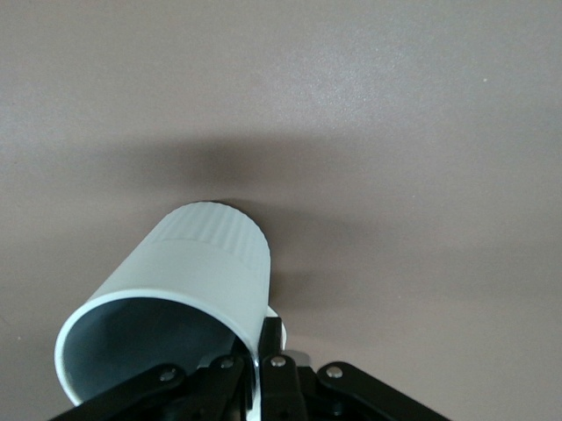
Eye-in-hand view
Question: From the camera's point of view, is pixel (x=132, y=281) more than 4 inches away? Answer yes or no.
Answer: Yes.

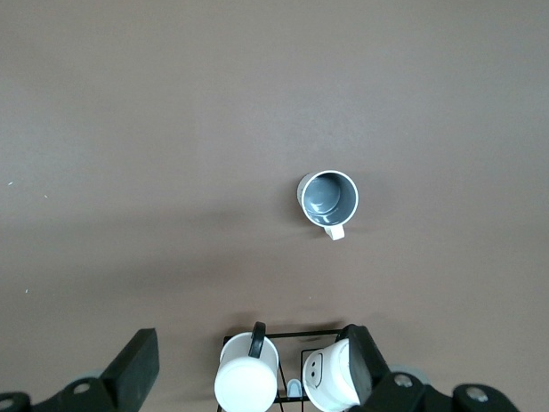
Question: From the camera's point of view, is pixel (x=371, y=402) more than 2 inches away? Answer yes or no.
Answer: Yes.

